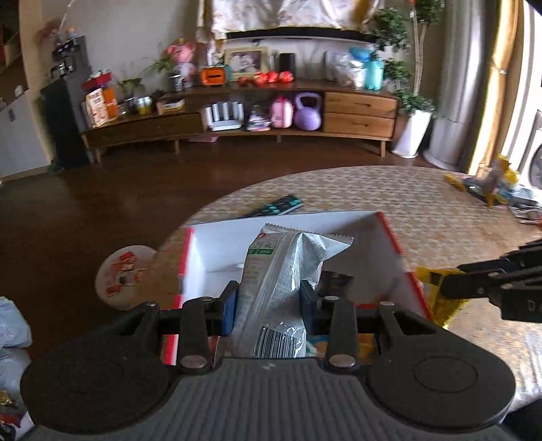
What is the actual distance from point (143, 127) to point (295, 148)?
1.166 meters

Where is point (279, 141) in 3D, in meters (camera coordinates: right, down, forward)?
(0.083, -0.641, 1.866)

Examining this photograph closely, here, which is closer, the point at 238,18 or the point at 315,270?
the point at 315,270

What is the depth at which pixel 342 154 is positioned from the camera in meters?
1.707

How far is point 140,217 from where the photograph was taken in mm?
1350

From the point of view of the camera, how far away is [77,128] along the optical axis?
64.06 inches

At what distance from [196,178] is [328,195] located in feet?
3.984

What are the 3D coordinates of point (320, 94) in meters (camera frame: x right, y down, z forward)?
(0.340, -0.856, 1.478)

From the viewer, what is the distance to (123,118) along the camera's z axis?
1678 mm

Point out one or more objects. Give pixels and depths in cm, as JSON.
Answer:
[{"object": "silver snack bag", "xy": [281, 285], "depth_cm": 13.1}, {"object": "open red box", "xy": [390, 234], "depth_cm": 31.3}, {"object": "yellow snack packet", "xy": [437, 299], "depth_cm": 16.3}, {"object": "round white lid", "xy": [124, 276], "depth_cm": 77.0}]

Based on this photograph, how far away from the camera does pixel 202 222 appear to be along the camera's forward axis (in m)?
0.507

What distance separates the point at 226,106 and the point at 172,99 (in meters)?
0.405

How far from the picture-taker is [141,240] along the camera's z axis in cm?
122.4

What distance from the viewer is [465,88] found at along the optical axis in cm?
113.1

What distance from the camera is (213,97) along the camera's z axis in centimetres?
164.3

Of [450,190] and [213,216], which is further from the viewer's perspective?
[450,190]

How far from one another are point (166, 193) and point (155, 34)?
133.2cm

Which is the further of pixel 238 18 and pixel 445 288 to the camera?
pixel 238 18
